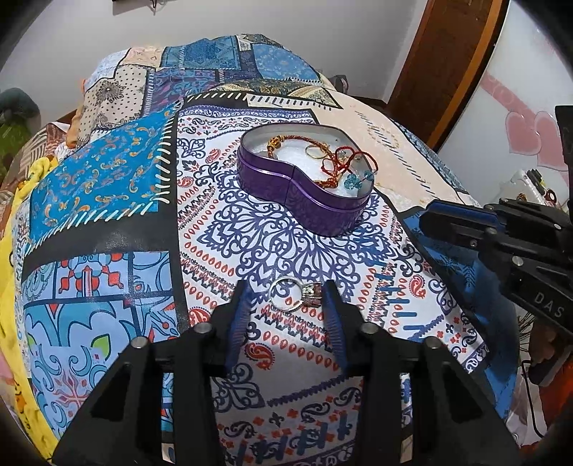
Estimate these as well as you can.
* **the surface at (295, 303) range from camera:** 4.7 inches
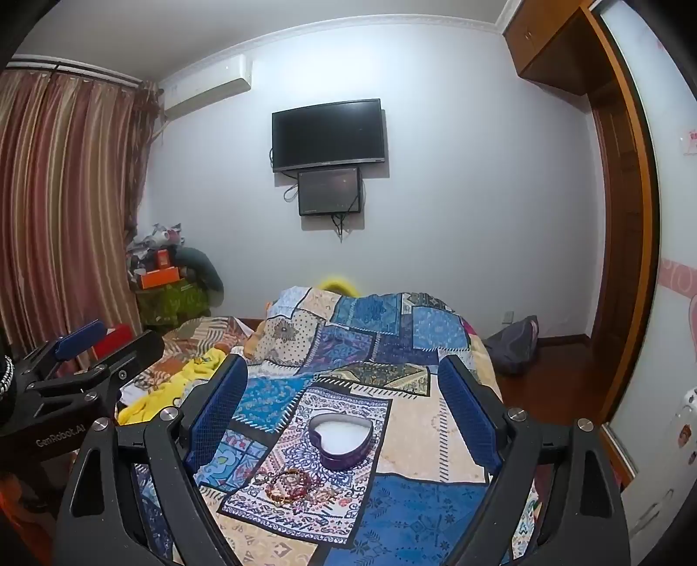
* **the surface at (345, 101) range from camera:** 56.0 inches
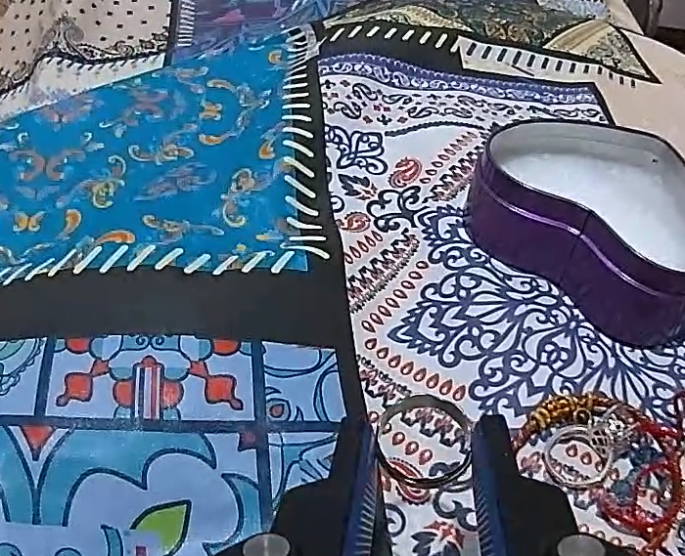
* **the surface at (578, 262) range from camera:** 7.8 inches
